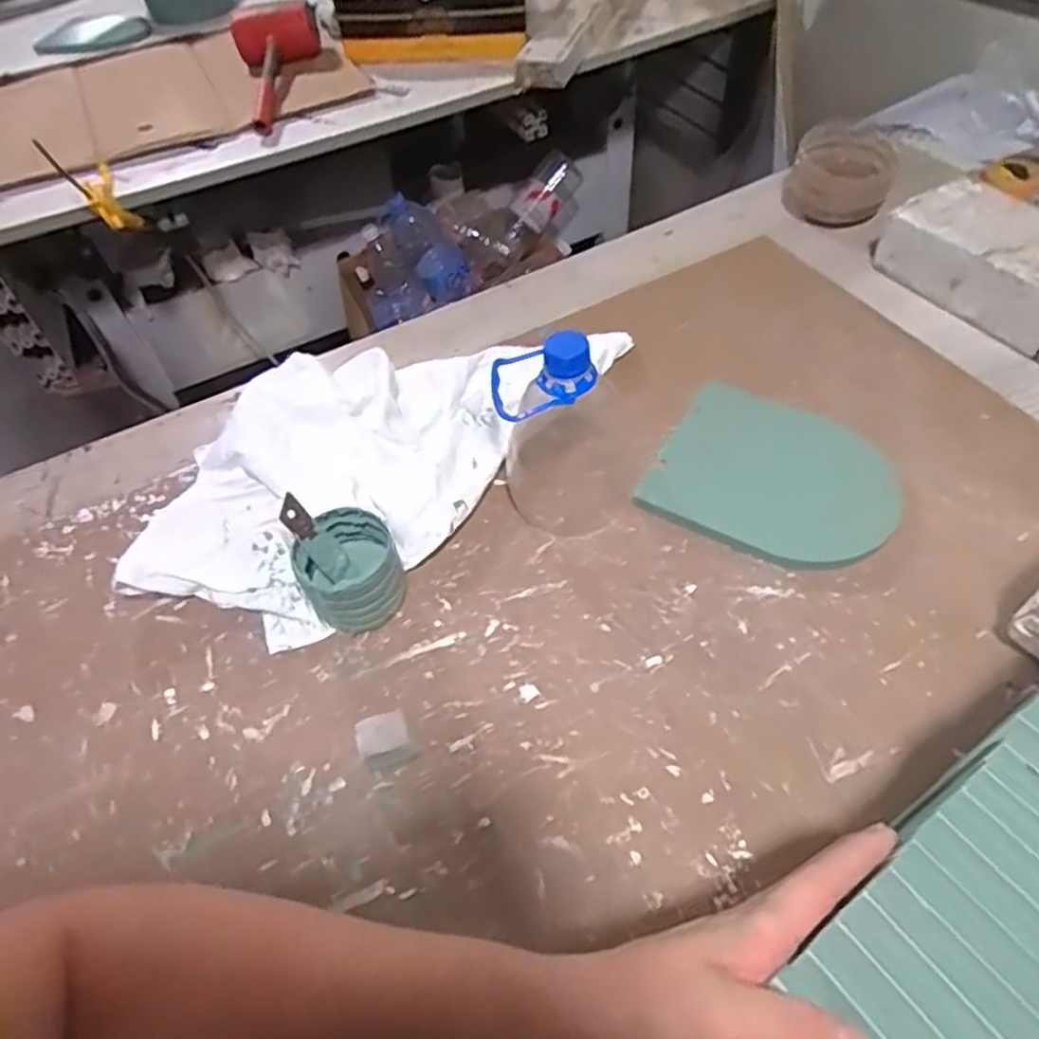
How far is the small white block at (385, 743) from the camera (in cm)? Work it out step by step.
Opposite edges: (375, 715), (392, 768)
Physical size: about 3.4 cm
Apparent size = sqrt((392 - 375)^2 + (768 - 715)^2) = 56 px
Focal length: about 700 px
Depth = focal length * physical size / apparent size = 700 * 3.4 / 56 = 42.5 cm
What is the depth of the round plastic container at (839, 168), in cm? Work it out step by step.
Opposite edges: (785, 178), (895, 178)
Physical size: about 11.5 cm
Apparent size = 895 - 785 = 110 px
Depth = focal length * physical size / apparent size = 700 * 11.5 / 110 = 73.2 cm
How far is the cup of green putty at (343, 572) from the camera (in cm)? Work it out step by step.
Opposite edges: (343, 507), (343, 633)
Physical size: about 8.6 cm
Apparent size = 633 - 507 = 126 px
Depth = focal length * physical size / apparent size = 700 * 8.6 / 126 = 47.8 cm
